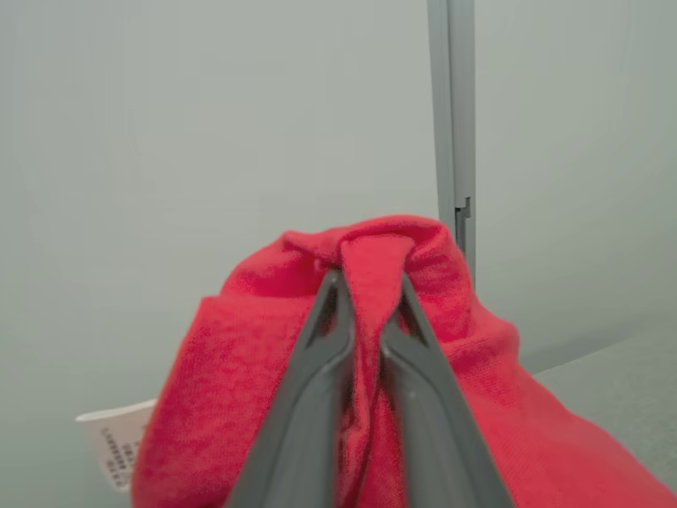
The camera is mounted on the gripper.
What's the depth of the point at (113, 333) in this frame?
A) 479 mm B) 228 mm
A)
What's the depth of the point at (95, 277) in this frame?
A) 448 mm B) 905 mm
A)
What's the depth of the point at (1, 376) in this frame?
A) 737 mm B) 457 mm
B)
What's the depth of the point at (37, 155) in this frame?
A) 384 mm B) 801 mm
A)
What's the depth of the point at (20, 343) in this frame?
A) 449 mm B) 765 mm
A)
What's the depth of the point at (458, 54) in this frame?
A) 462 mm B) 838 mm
A)
